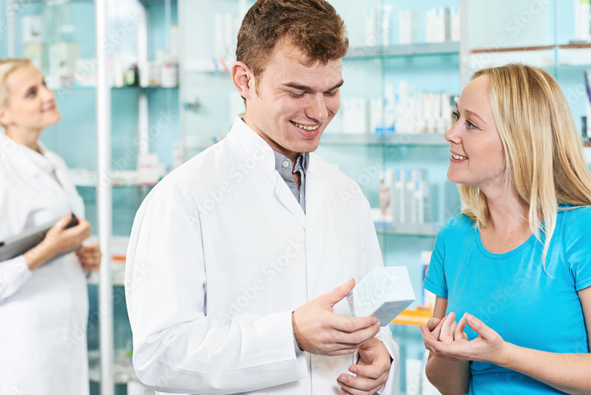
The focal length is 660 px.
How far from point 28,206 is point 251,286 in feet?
6.07

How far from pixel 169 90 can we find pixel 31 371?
1.94 metres

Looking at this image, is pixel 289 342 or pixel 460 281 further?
pixel 460 281

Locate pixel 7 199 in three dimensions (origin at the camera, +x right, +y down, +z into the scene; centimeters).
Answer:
(-126, 1, 287)

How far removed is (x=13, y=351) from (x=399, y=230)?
1.97 metres

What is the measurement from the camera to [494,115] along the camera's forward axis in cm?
156

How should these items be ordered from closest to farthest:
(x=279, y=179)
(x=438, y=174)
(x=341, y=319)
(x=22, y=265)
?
(x=341, y=319) < (x=279, y=179) < (x=22, y=265) < (x=438, y=174)

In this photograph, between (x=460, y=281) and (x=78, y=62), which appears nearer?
(x=460, y=281)

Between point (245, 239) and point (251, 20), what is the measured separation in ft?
1.64

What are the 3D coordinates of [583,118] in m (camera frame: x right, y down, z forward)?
(1.33, -0.36, 3.02)

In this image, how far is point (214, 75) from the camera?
4103 millimetres

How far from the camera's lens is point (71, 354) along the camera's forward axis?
3.04 meters

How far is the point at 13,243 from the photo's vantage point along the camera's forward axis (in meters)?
2.72

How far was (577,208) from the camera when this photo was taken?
151 cm

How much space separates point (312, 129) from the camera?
151 centimetres

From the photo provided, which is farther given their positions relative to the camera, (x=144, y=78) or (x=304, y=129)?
(x=144, y=78)

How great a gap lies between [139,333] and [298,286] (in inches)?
14.5

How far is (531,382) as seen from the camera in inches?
59.2

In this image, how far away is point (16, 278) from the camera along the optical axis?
278cm

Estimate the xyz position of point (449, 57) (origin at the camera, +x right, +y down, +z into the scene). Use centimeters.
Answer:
(84, -77, 357)

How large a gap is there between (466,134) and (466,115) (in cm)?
5

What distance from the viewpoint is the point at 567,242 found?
4.84ft

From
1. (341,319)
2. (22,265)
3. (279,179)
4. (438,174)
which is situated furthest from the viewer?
(438,174)
